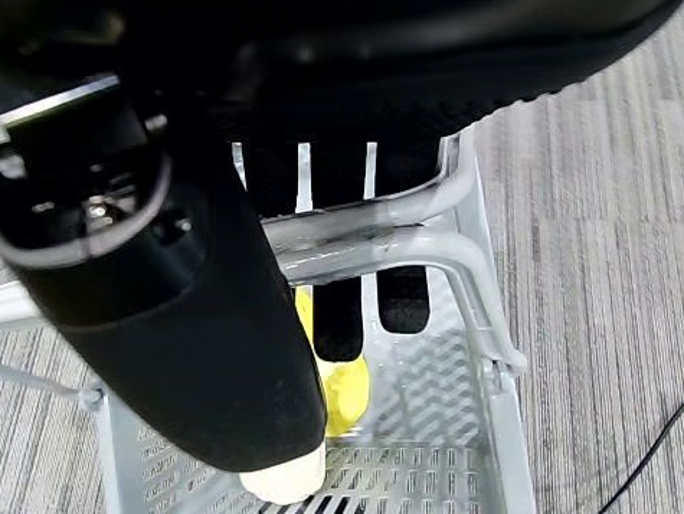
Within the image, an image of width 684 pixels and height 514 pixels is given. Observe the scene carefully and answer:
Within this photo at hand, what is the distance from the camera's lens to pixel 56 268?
52 mm

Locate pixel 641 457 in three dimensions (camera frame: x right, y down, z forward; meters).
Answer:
(0.374, 0.252, 0.565)

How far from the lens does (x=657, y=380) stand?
598 millimetres

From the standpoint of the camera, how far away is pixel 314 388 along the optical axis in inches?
3.53

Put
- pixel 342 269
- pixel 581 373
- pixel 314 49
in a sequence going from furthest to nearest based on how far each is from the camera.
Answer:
pixel 581 373 > pixel 342 269 > pixel 314 49

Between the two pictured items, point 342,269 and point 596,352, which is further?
point 596,352

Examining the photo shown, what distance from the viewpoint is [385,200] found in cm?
10.7

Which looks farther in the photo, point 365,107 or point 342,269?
point 342,269

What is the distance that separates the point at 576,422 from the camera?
0.585m

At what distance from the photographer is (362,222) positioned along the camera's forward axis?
0.108 m

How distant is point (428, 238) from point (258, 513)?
1.002ft

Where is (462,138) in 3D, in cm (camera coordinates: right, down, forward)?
(3.0, -3.0, 11.4)

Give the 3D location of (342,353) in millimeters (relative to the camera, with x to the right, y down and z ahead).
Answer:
(0, 32, 142)

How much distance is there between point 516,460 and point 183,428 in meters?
0.219

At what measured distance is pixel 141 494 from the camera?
11.48 inches

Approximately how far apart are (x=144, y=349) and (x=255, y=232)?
0.025 m

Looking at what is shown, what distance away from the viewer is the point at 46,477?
0.617 meters

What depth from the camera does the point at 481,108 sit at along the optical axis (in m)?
0.067

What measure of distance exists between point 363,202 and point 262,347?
0.048 metres

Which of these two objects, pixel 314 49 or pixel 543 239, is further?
pixel 543 239

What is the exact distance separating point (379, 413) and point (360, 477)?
10.6 cm

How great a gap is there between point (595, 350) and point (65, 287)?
69.1cm

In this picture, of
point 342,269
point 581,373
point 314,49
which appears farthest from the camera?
point 581,373
